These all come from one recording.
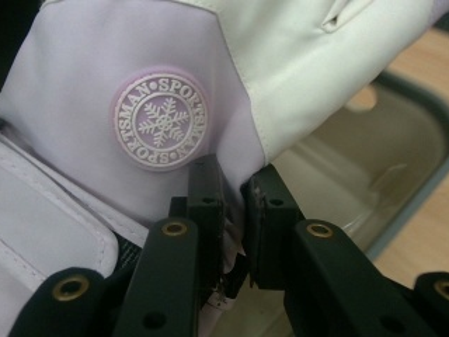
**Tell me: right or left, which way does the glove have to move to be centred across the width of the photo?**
right

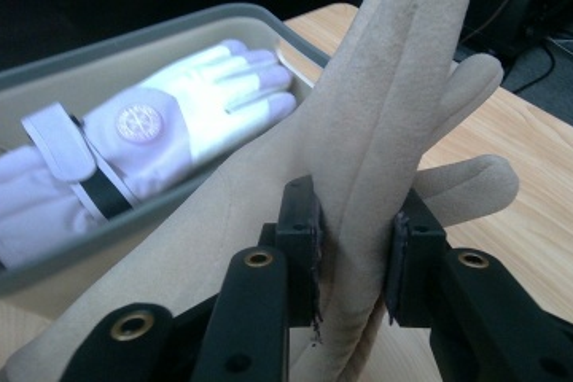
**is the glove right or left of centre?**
right

